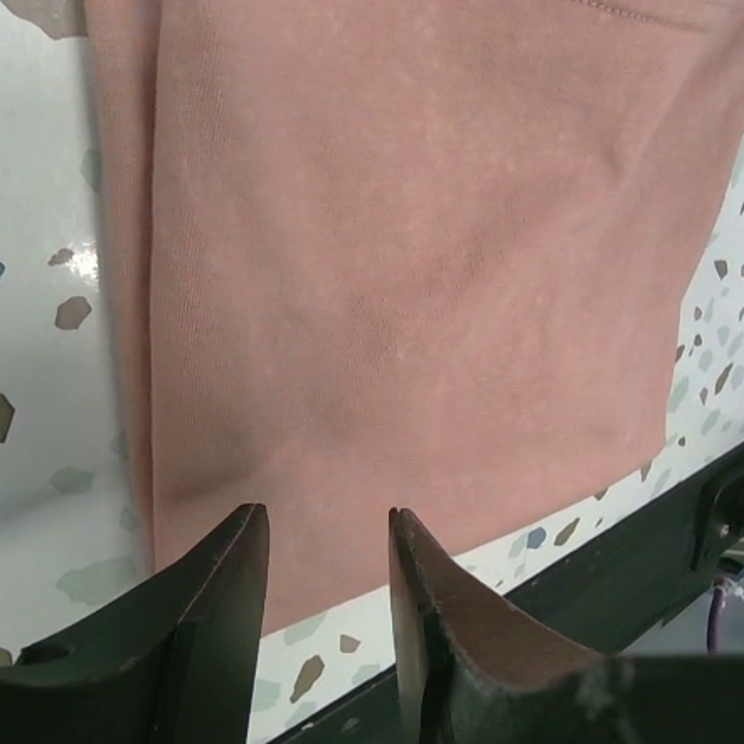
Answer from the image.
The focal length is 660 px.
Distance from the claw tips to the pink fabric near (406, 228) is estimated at 78 mm.
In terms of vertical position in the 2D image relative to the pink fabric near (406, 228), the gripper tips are further down.
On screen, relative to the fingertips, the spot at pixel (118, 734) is lower.
